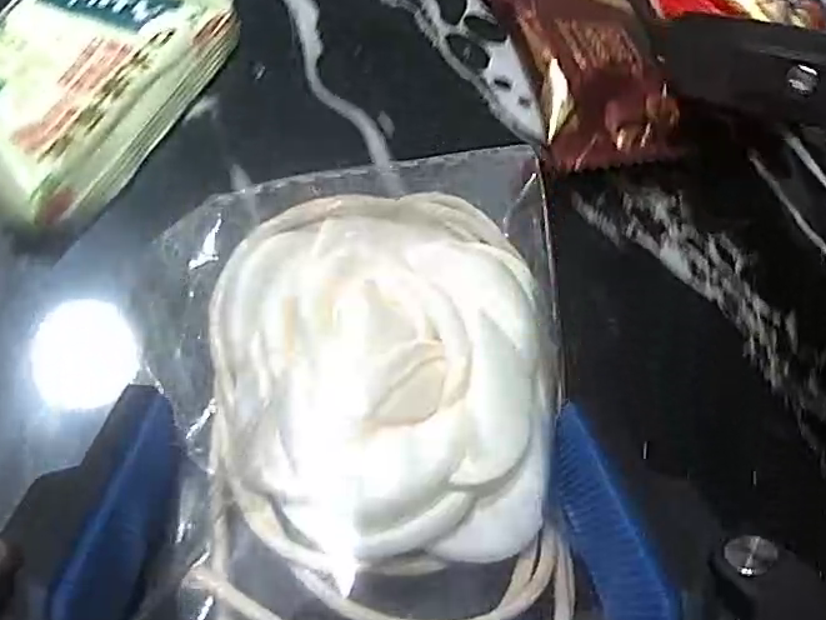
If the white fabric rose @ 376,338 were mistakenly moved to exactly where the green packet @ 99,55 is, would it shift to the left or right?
left
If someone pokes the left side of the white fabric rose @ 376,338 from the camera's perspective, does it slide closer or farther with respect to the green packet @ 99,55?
farther
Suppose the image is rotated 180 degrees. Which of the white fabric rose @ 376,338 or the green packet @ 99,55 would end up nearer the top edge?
the white fabric rose
